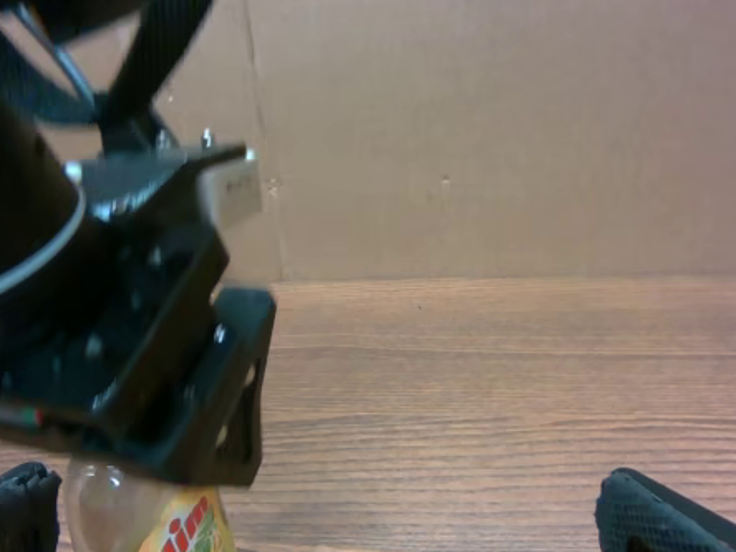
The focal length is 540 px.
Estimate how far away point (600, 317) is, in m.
0.52
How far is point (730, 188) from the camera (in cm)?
54.2
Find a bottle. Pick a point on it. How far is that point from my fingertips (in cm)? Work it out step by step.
Where the fingertips would meet: pixel (340, 493), depth: about 9.5 cm
Bottle: pixel (150, 524), depth: about 19.2 cm
Forward = object depth - fingertip depth = 19.2 - 9.5 = 9.7 cm
Right of the fingertips: about -6.9 cm
Down from the fingertips: about 4.7 cm
Total distance = sqrt(forward^2 + right^2 + down^2) = sqrt(9.7^2 + (-6.9)^2 + 4.7^2) = 12.8 cm
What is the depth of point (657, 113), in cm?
52.3
